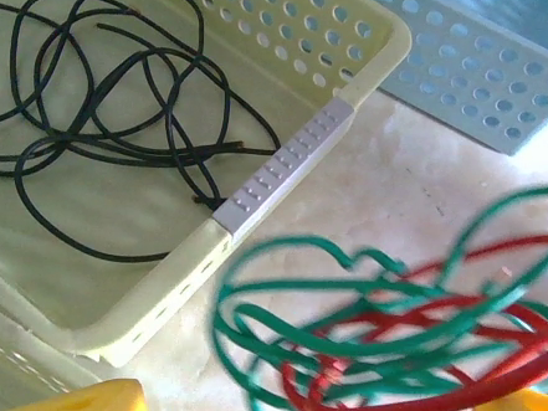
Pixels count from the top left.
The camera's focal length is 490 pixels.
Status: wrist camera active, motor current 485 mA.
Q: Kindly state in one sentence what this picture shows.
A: The picture shows a tangle of green and red cords in front of a light surface, beside a pale yellow basket containing black cords and a blue-grey basket.
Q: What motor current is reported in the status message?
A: 485 mA
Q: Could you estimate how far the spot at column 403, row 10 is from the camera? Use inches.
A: 11 inches
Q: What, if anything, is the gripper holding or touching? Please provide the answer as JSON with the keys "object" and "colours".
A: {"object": "tangle of cords", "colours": ["green", "red"]}
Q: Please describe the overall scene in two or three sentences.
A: A pale yellow plastic basket with perforated sides holds several loose black cords, and a blue-grey perforated basket stands nearby on a light surface. In the foreground, a tangle of green and red cords appears slightly blurred. Parts of yellow-orange objects are visible at the bottom edge of the image.
